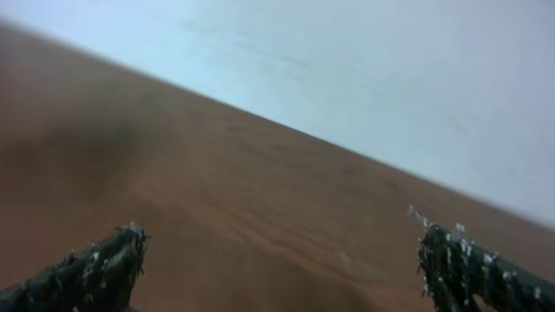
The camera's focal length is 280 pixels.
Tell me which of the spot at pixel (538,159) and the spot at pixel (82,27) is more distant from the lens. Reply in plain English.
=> The more distant is the spot at pixel (82,27).
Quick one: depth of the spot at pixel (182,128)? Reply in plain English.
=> I'd estimate 53.1 centimeters.
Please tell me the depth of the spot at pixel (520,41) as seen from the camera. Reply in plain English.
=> It's 45.2 centimeters away.
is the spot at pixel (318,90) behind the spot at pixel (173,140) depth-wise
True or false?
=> true
